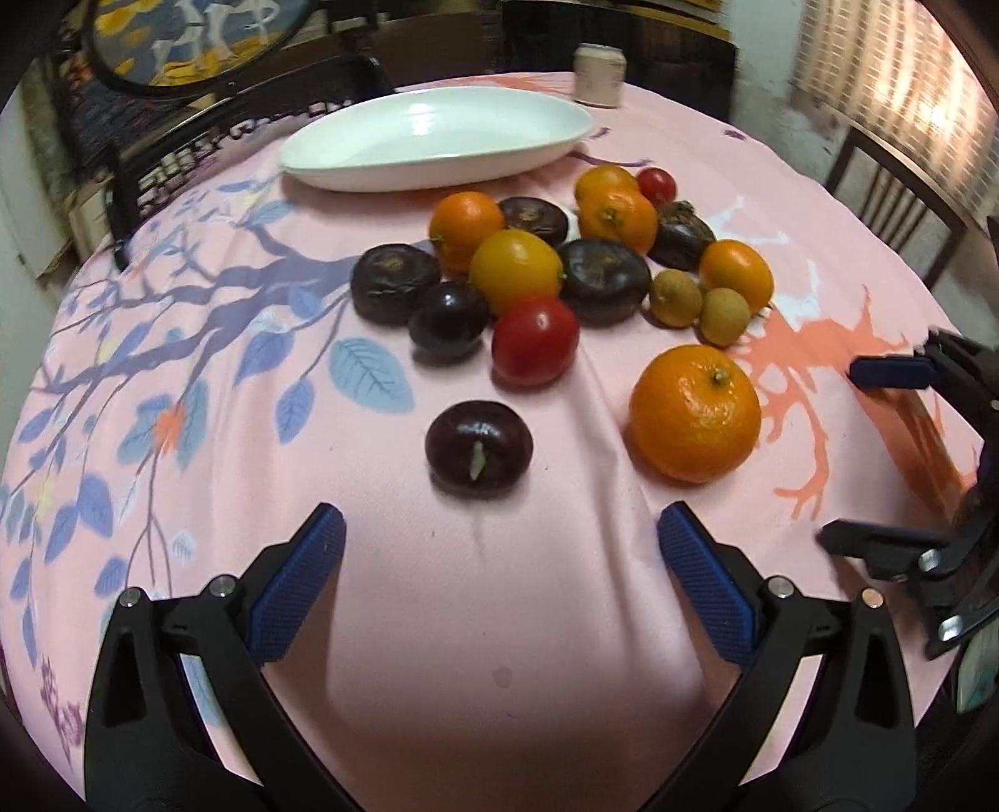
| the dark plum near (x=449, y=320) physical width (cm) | 2.5 |
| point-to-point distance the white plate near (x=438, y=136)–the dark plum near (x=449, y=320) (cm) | 26.1 |
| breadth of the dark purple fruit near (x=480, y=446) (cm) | 3.0 |
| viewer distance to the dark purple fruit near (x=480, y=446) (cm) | 10.3 |
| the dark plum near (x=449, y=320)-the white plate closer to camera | dark plum |
